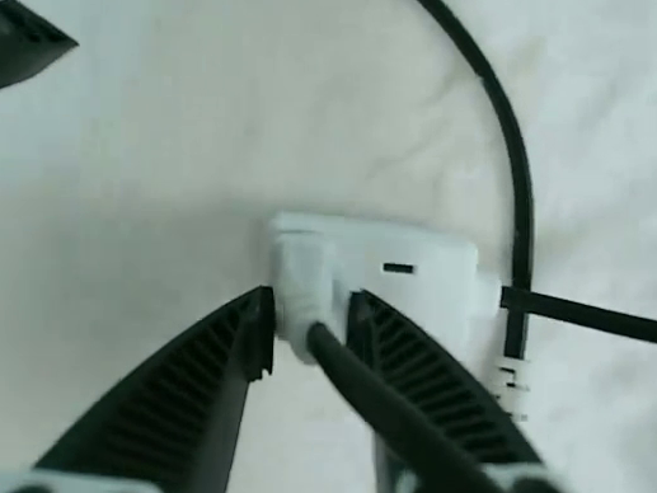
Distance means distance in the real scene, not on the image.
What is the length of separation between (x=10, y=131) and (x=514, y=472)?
0.13 meters

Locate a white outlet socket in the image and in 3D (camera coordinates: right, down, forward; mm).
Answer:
(406, 270), at (19, 6, 141)

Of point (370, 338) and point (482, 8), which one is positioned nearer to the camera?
point (370, 338)

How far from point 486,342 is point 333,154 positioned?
0.207 feet

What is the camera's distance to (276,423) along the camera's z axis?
0.498 feet

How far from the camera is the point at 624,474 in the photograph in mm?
158

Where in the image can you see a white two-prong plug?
[301,278]

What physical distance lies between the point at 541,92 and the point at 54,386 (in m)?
0.14

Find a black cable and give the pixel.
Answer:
[406,431]

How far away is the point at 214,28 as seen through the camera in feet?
0.45

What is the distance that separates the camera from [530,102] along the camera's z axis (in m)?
0.14

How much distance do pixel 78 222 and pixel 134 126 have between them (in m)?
0.03

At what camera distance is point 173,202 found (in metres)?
0.14

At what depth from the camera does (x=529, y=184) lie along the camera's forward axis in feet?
0.47

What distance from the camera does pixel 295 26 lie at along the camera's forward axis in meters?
0.14

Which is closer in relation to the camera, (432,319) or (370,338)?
(370,338)

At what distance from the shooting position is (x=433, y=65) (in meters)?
0.14

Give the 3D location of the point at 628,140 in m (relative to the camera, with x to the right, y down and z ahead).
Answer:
(0.075, -0.026, 0.144)

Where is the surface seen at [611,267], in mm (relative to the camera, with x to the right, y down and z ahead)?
(73, 5, 149)

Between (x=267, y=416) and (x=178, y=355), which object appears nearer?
(x=178, y=355)
